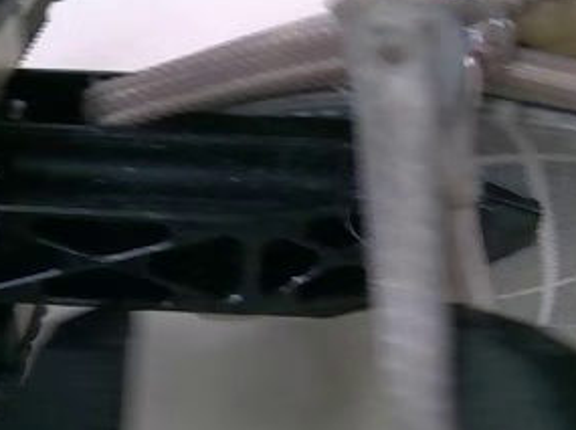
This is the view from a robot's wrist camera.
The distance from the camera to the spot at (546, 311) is 13.4 cm.
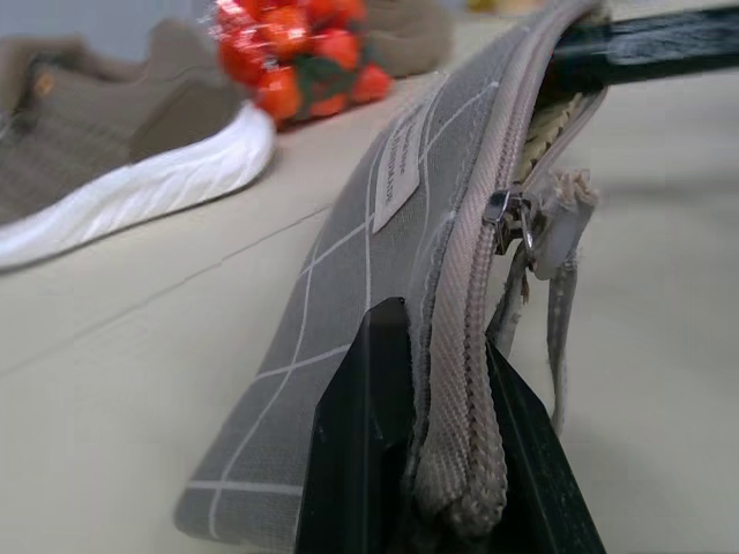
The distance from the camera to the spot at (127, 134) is 28.1 cm.
